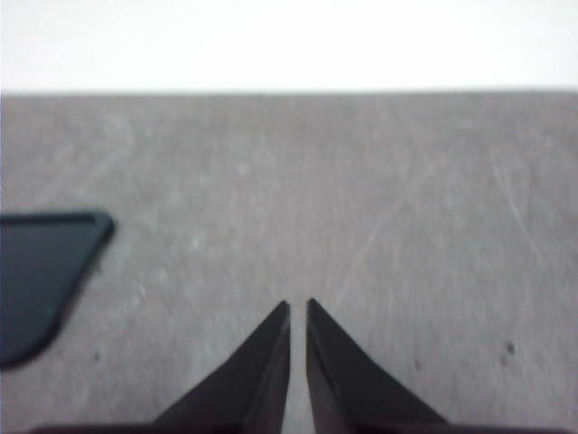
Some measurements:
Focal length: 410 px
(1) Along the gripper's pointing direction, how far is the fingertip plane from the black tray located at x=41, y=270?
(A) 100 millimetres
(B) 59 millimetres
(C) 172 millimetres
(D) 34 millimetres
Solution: C
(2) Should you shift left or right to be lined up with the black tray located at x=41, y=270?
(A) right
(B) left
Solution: B
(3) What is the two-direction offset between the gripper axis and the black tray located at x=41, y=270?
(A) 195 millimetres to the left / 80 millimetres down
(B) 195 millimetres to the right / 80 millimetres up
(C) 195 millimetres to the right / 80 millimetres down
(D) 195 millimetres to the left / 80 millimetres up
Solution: A
